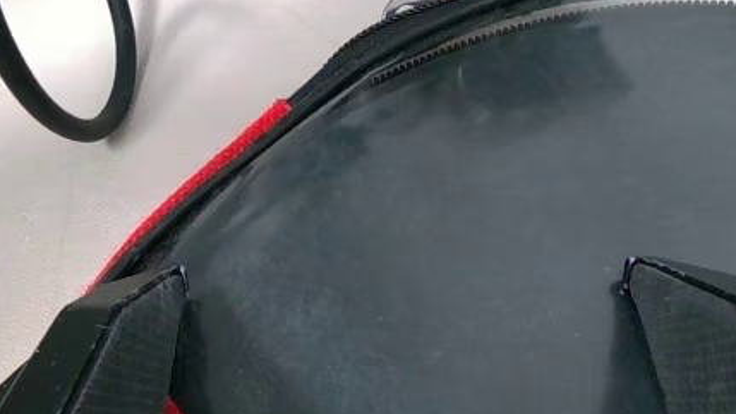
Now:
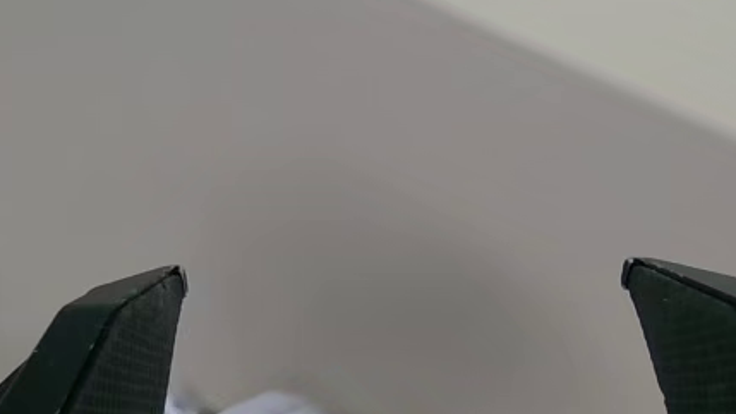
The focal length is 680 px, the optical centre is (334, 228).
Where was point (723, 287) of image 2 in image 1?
on the gripper
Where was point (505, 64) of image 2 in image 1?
out of view
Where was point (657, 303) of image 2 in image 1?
on the gripper
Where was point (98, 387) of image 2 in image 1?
on the gripper
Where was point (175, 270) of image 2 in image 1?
on the gripper
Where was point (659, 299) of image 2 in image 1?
on the gripper
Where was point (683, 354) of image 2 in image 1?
on the gripper
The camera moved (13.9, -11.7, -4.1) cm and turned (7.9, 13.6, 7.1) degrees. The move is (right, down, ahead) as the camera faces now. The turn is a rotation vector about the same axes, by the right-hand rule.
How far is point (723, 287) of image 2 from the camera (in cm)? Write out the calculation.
Match in image 1: it moves with the camera, so can't triangulate
Depth by eye: about 8.4 cm
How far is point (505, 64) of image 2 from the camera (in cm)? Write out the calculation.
Match in image 1: out of view, so can't triangulate
Depth by eye: about 42.0 cm
